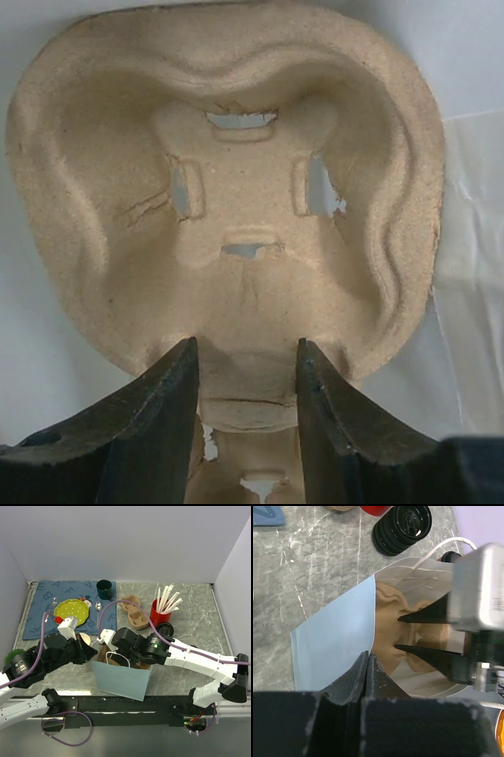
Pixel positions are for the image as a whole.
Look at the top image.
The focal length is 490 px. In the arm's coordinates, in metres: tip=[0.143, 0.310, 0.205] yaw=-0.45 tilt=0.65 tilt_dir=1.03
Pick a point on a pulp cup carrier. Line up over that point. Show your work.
Pulp cup carrier: pixel (230, 209)
Where the gripper would land: (246, 352)
Error right in the picture ~ -0.004 m
Error up in the picture ~ 0.043 m
Picture right, in the arm's axes = (cos(yaw), sin(yaw)) = (cos(-0.45), sin(-0.45)) = (0.900, -0.435)
Picture up, in the arm's axes = (-sin(yaw), cos(yaw)) = (0.435, 0.900)
Move = error right * picture right + error up * picture up = -0.004 * (0.900, -0.435) + 0.043 * (0.435, 0.900) = (0.015, 0.040) m
Goal = tip + move = (0.143, 0.310) + (0.015, 0.040) = (0.158, 0.350) m
Length of the move = sqrt(0.015**2 + 0.040**2) = 0.043 m
Lined up to begin with (within 0.02 m)? 0.043 >= 0.02, so no
